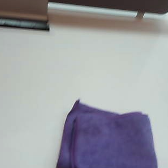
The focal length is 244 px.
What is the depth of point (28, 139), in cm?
40.0
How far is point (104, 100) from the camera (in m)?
0.504
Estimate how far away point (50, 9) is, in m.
0.757
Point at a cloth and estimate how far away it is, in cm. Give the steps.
Pixel: (111, 148)
Edge pixels: (61, 141), (157, 159)
Apparent size = sqrt((157 - 61)^2 + (159 - 141)^2) = 98 px
Actual size ≈ 15.6 cm
Distance = focal length * actual size / apparent size = 244 * 15.6 / 98 = 38.8 cm
